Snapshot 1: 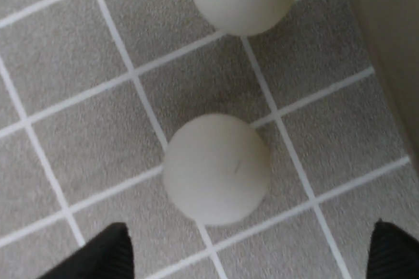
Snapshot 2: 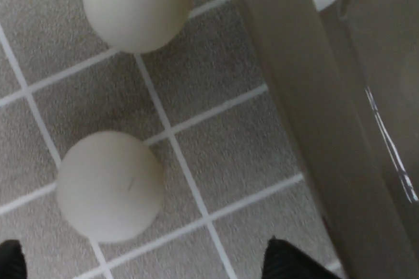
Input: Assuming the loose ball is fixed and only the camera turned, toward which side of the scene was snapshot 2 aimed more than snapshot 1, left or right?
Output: right
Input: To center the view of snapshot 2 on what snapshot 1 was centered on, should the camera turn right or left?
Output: left
